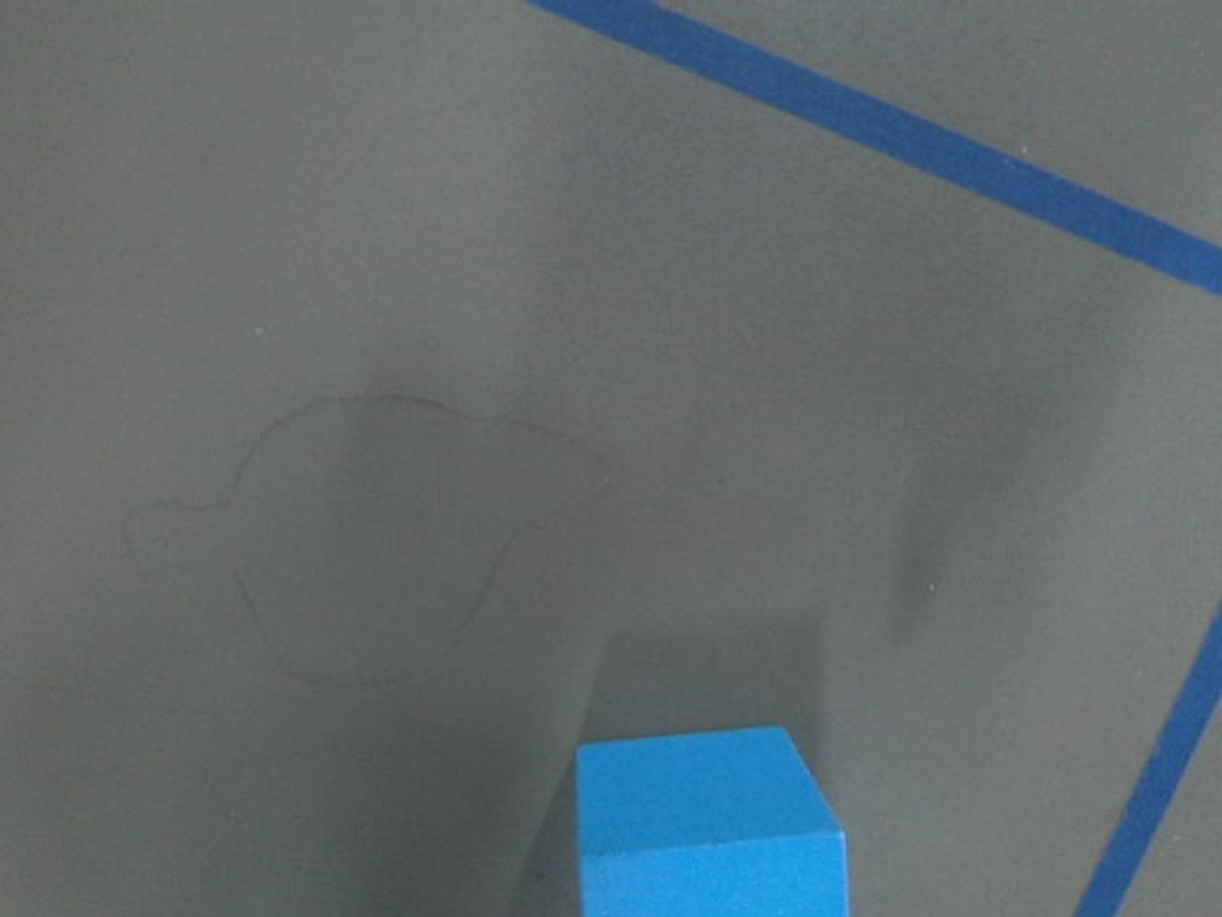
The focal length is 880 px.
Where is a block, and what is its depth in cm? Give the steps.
Position in the image: (709, 833)
Endpoints: (577, 821), (837, 821)
Size in the image = 837 − 577 = 260 px
Real size ≈ 4.9 cm
Distance from the camera = focal length × real size ÷ size in the image = 880 × 4.9 ÷ 260 = 16.6 cm
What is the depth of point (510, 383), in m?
0.199
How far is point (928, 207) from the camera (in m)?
0.198
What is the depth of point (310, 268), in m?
0.193
